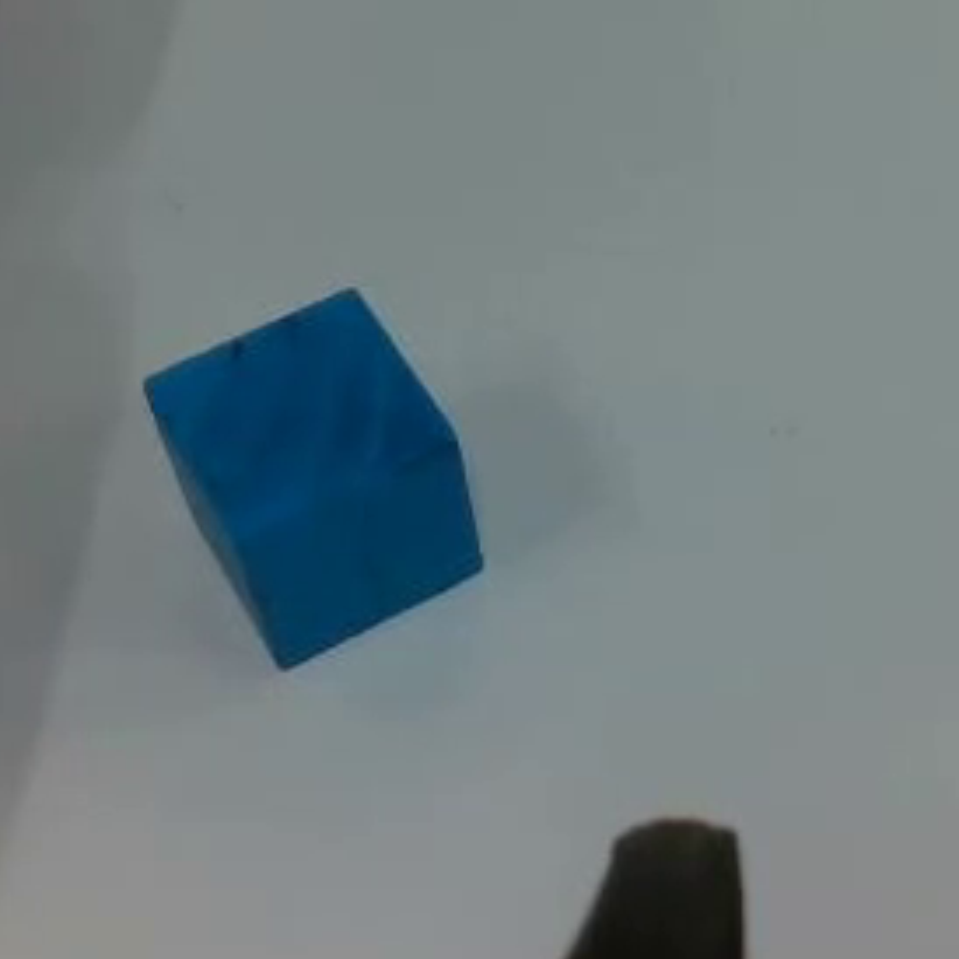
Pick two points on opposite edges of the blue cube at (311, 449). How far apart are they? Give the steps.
Physical size ~ 6.7 cm
Endpoints: (253, 333), (394, 615)
Size in pixels = sqrt((394 - 253)**2 + (615 - 333)**2) = 315 px
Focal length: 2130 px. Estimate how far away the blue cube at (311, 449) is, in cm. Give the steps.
Depth = focal length * physical size / size in pixels = 2130 * 6.7 / 315 = 45.3 cm
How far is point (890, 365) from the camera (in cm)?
50.0
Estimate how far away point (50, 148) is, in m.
0.55
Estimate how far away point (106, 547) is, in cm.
47.4
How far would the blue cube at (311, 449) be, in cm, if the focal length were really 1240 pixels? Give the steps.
Depth = focal length * physical size / size in pixels = 1240 * 6.7 / 315 = 26.4 cm
